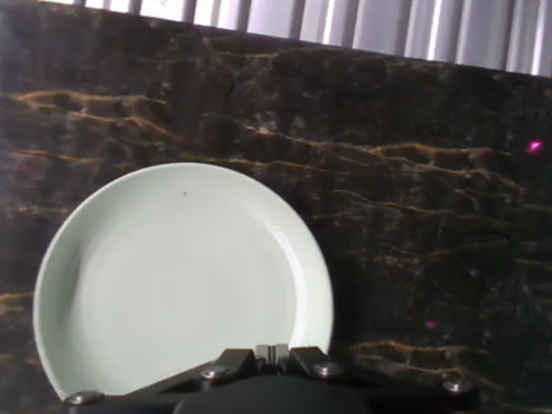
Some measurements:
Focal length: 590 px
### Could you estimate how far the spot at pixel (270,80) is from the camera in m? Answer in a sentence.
The spot at pixel (270,80) has a depth from the camera of 0.430 metres.

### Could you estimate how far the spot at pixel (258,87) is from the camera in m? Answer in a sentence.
The spot at pixel (258,87) has a depth from the camera of 0.430 metres.

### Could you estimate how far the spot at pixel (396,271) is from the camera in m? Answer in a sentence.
The spot at pixel (396,271) has a depth from the camera of 0.437 metres.

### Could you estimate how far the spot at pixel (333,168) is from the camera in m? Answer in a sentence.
The spot at pixel (333,168) has a depth from the camera of 0.433 metres.

